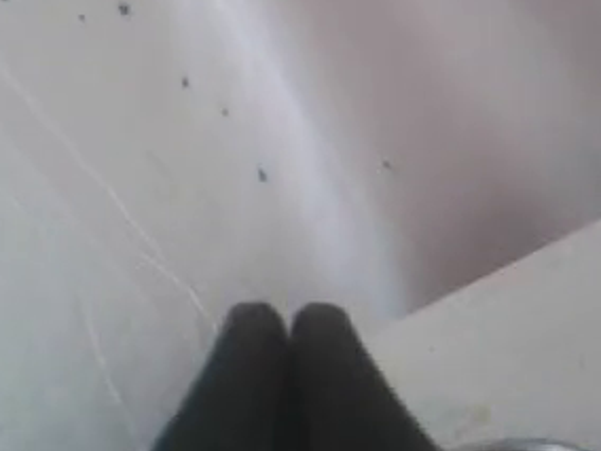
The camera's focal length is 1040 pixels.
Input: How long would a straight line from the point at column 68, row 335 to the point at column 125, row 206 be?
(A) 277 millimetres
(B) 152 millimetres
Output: B
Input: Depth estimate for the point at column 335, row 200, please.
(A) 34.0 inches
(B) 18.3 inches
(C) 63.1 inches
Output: A
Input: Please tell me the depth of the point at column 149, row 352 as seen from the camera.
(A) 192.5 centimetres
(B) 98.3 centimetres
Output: B
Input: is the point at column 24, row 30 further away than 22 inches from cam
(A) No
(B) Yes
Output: B
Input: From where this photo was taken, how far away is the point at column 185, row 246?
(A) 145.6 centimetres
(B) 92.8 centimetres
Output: B
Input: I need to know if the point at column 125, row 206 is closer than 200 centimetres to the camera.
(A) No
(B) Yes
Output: B
